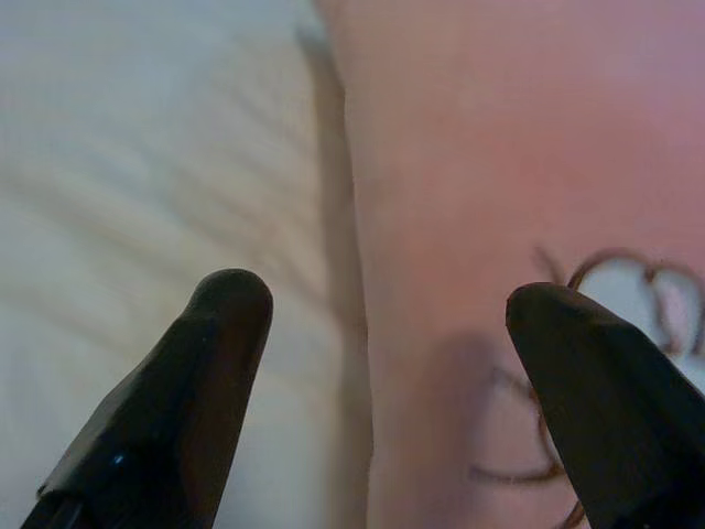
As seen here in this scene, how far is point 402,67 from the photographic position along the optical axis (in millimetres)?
205

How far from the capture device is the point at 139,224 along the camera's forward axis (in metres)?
0.233

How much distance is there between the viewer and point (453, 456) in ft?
0.403

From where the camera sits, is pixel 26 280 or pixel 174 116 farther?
pixel 174 116

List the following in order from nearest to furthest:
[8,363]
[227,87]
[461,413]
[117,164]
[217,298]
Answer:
[217,298], [461,413], [8,363], [117,164], [227,87]

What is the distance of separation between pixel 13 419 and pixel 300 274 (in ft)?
0.457

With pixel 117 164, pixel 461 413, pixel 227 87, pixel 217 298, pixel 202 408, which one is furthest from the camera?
pixel 227 87

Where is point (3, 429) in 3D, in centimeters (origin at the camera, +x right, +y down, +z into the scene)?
(-13.1, 6.1, 16.6)

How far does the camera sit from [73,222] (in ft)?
0.720

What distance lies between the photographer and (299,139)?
302 millimetres

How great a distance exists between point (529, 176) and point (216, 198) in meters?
0.176

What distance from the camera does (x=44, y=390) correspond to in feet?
0.583

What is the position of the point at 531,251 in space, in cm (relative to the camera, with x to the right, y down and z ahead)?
(5.6, -0.4, 14.5)

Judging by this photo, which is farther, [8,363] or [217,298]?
[8,363]

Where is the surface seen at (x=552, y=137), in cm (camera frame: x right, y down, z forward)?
(7.3, -4.8, 16.8)

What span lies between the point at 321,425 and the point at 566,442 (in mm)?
150

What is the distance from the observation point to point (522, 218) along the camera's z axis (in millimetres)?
152

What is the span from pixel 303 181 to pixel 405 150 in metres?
0.114

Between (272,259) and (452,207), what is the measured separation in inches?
4.89

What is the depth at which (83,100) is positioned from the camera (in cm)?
26.0

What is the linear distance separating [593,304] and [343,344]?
0.162m

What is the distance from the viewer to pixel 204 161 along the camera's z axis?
0.273 metres

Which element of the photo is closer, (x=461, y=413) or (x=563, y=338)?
(x=563, y=338)
